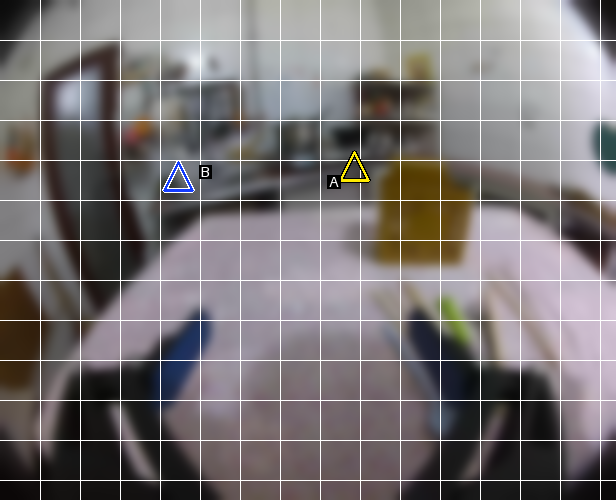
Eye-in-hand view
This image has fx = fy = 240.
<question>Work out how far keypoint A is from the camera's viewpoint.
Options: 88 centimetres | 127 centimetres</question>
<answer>127 centimetres</answer>
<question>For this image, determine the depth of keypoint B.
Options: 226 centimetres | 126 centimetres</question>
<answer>126 centimetres</answer>
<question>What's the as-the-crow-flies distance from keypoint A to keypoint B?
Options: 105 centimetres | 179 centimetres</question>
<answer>105 centimetres</answer>
